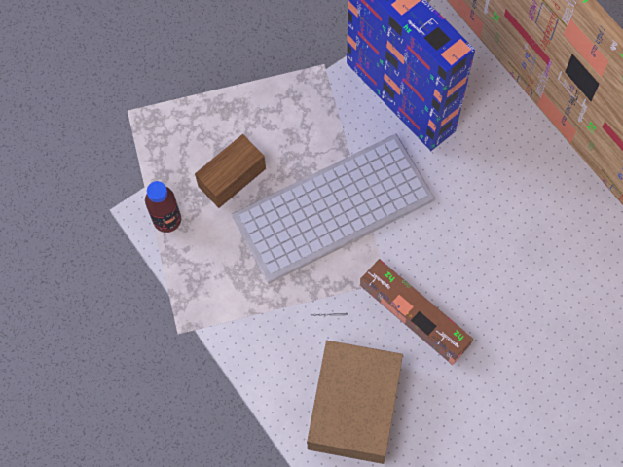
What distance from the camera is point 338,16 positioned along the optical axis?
2.886 m

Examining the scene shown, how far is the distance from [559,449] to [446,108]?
1.783 ft

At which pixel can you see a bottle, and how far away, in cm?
(163, 207), 187.0 cm

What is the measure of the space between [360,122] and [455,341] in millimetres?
409

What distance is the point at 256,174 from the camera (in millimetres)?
1982

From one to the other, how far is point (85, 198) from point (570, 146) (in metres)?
1.190

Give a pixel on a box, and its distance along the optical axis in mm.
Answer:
(416, 311), 1870 mm

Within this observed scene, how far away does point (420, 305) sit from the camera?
1.873 meters

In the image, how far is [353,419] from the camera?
1.783 m

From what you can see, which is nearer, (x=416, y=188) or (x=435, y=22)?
(x=435, y=22)

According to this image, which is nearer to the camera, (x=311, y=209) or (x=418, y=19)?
(x=418, y=19)

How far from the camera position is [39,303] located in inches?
104.78

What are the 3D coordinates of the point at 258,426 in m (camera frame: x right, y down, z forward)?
(-0.111, 0.405, 2.565)

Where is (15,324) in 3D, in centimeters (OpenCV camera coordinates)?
(-64.1, 19.7, 264.6)

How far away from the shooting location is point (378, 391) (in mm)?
1797

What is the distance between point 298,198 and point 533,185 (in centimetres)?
38.2

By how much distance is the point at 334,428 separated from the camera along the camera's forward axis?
70.06 inches

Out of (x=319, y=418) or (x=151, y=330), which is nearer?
(x=319, y=418)

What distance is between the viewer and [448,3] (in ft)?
6.869
